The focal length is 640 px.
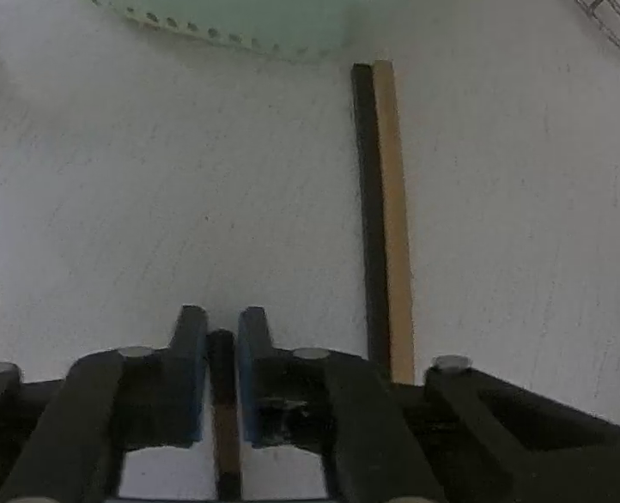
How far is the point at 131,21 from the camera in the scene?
21.4 centimetres

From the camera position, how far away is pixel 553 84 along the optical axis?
22.9cm

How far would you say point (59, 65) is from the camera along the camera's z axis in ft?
0.669

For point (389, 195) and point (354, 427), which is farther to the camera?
point (389, 195)

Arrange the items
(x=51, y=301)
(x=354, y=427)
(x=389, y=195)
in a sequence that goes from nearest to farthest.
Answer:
(x=354, y=427) < (x=51, y=301) < (x=389, y=195)

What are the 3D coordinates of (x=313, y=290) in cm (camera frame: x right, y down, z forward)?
(0.1, 1.1, 19.0)

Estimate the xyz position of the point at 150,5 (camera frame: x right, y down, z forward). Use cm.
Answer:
(-4.8, -7.5, 18.2)

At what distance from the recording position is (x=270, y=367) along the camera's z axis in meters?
0.105

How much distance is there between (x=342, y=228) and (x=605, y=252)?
94mm

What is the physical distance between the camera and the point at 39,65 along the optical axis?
8.01 inches

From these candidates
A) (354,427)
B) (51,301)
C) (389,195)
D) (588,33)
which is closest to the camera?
(354,427)

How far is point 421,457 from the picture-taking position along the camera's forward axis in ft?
0.249

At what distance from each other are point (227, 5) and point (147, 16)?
39 millimetres

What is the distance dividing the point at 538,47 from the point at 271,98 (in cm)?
11.0

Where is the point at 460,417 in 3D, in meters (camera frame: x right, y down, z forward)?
(0.020, 0.022, 0.082)

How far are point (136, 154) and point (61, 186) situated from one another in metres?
0.026

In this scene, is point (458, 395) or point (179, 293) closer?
point (458, 395)

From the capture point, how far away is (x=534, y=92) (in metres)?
0.226

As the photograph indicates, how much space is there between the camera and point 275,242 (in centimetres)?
19.4

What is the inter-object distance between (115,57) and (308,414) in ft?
0.516

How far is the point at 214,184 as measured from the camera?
0.197 meters

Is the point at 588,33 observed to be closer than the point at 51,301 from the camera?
No

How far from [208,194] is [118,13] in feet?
0.226
